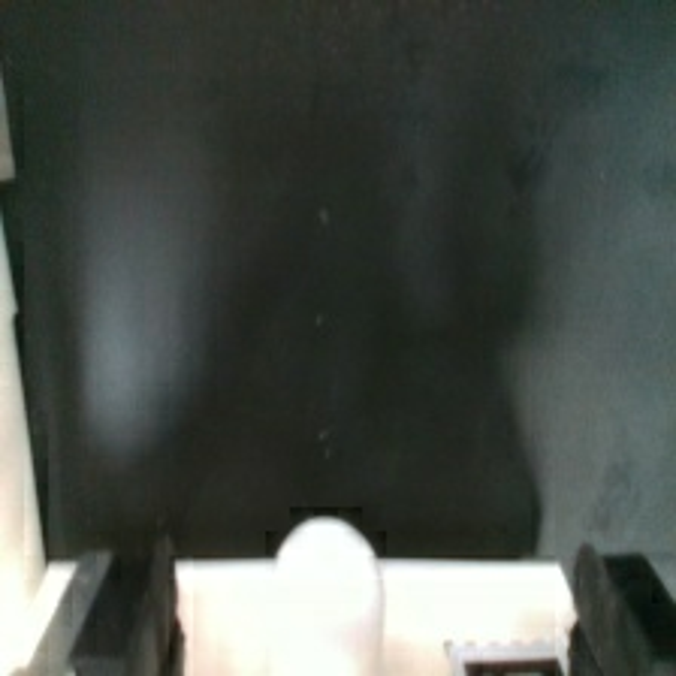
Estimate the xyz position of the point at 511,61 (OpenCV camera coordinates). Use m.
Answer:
(0.031, -0.028, 0.088)

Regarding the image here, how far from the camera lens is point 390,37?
0.281ft

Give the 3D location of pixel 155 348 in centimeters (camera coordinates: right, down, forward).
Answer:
(-3.8, 0.2, 9.6)

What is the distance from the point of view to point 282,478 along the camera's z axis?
0.346 feet

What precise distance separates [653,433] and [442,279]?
57 millimetres

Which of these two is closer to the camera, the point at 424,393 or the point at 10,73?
the point at 10,73

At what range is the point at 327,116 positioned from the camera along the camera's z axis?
8.8 cm

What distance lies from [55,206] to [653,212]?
117 millimetres

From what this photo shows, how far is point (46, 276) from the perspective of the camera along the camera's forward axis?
0.297 feet

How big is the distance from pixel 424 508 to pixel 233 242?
5.5cm

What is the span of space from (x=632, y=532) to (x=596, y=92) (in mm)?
64

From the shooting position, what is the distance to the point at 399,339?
10.0 centimetres

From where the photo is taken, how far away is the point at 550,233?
0.097 m

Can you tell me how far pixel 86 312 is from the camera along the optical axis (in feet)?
0.305

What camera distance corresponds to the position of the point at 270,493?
0.106m

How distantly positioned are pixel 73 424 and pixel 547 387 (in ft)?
0.331

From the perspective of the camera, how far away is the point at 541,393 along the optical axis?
10.6 cm

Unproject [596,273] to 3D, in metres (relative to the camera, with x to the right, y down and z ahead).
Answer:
(0.053, -0.007, 0.100)

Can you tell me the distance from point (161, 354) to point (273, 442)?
0.98 inches
